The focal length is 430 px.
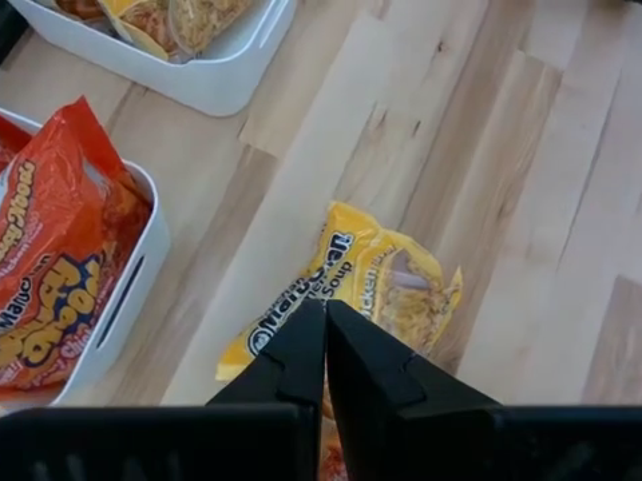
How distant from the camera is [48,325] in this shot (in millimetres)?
187

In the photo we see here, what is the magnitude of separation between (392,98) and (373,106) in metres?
0.02

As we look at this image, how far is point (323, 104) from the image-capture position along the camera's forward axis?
1.120 ft

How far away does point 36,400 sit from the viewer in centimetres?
20.8

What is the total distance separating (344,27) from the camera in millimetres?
360

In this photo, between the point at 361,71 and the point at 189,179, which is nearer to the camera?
the point at 189,179

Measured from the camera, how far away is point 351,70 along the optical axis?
0.35 metres

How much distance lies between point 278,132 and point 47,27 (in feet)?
0.59

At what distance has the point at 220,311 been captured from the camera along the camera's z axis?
0.29 meters

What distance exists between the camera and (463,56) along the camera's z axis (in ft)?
1.21

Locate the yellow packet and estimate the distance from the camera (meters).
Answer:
[367, 283], 0.282 meters

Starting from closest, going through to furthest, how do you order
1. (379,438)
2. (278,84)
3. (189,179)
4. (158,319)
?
(379,438) → (158,319) → (189,179) → (278,84)

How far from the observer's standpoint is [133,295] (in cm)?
25.0

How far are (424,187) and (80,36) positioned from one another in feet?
0.88

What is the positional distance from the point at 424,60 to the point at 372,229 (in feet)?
0.55

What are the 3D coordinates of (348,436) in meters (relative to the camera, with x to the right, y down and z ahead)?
(0.005, 0.038, 0.083)

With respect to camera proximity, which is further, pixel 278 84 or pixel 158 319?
pixel 278 84

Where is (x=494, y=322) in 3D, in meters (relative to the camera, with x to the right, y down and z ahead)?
(0.123, 0.059, 0.321)
